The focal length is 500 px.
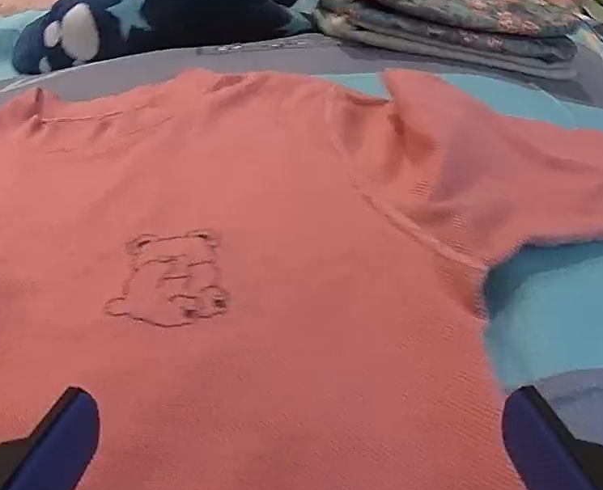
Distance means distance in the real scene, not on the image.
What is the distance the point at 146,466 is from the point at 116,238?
0.110 meters

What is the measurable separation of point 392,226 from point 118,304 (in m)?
0.121

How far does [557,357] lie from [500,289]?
0.126 ft

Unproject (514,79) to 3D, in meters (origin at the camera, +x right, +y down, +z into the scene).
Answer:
(0.175, -0.136, 0.365)

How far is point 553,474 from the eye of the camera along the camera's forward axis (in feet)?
0.266

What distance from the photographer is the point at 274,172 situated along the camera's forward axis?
248mm

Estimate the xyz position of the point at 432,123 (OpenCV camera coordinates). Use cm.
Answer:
(6.7, -6.2, 24.3)

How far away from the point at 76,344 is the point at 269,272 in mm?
84

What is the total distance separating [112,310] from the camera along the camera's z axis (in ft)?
0.619

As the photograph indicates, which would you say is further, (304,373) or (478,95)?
(478,95)

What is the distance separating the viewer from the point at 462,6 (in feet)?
1.195

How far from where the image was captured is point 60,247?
0.215 meters

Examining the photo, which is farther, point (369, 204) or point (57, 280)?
point (369, 204)

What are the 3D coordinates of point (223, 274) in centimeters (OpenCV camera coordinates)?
(-3.2, 1.2, 20.1)

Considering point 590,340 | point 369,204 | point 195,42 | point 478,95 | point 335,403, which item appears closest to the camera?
point 335,403

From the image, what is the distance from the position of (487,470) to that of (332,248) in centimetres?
11.0

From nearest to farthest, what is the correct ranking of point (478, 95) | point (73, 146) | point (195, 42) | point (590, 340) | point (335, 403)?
1. point (335, 403)
2. point (590, 340)
3. point (73, 146)
4. point (478, 95)
5. point (195, 42)

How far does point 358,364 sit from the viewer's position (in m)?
0.169

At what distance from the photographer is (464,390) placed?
15.5 cm

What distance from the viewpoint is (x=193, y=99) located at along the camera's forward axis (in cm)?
29.7

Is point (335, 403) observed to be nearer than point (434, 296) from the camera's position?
Yes

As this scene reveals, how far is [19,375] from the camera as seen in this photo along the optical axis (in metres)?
0.166

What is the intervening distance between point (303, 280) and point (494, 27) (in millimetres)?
295
